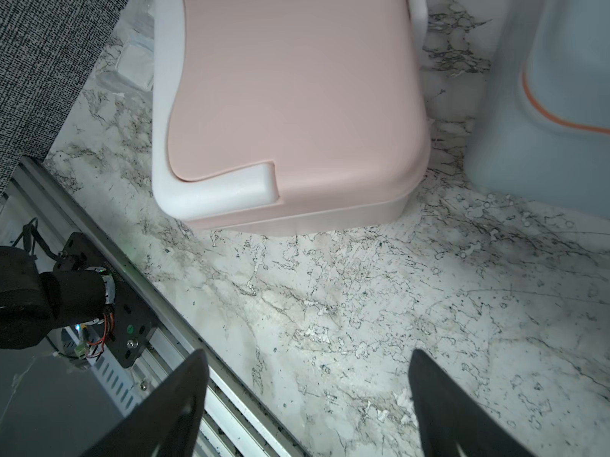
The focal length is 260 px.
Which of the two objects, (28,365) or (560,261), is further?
(28,365)

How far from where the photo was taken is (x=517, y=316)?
0.216m

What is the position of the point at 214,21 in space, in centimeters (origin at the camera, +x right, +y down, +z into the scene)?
(-5.2, -11.1, 14.5)

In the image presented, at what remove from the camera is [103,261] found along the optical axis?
363 mm

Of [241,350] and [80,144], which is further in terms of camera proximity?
[80,144]

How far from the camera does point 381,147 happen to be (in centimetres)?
11.6

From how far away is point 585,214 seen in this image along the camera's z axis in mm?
211

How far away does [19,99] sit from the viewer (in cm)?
42.4

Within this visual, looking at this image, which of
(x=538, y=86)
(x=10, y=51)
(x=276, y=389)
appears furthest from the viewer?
(x=10, y=51)

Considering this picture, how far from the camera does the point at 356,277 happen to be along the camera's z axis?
0.262 meters

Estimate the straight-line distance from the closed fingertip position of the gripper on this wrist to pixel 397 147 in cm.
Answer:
9.4

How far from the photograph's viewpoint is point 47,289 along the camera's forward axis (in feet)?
0.974

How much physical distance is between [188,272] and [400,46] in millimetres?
314

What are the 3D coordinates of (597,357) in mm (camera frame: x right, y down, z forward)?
(228, 94, 197)

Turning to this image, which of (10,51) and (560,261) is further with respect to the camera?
(10,51)

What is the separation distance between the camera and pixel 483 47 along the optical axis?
0.253 meters

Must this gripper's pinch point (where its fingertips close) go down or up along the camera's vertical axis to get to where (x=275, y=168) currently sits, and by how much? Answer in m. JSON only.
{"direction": "up", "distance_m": 0.076}

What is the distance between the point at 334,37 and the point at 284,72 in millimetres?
30

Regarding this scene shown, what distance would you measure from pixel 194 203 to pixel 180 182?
0.013 metres

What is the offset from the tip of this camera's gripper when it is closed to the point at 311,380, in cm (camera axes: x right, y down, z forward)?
(0.5, 9.5, 16.7)

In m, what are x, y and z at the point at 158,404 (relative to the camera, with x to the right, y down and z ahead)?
(-0.038, 0.043, 0.069)

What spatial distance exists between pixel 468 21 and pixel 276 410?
431 mm

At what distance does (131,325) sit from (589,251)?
48.1cm

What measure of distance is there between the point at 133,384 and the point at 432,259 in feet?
1.248

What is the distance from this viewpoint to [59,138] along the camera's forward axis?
44.9 cm

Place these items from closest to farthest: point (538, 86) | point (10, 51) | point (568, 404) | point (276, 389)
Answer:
point (538, 86) → point (568, 404) → point (276, 389) → point (10, 51)

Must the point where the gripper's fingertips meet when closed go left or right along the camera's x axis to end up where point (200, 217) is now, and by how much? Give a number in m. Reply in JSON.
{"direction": "left", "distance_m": 0.061}
